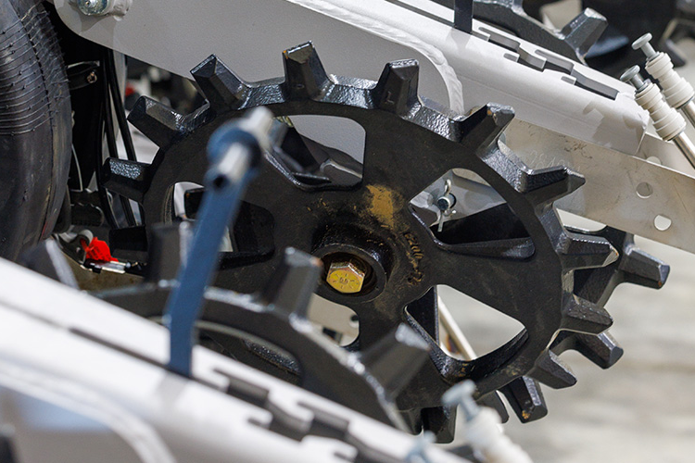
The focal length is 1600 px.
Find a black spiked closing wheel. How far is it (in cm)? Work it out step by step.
Position in the image: (385, 217)
Edge pixels: (140, 101), (607, 323)
Apparent size = √((607 − 140)² + (323 − 101)²) = 517 px
Physical size ≈ 30.6 cm
Distance from the camera = focal length × physical size ÷ apparent size = 1600 × 30.6 ÷ 517 = 94.7 cm
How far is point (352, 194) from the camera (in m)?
0.935
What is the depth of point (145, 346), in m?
0.702
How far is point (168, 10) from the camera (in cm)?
97.0
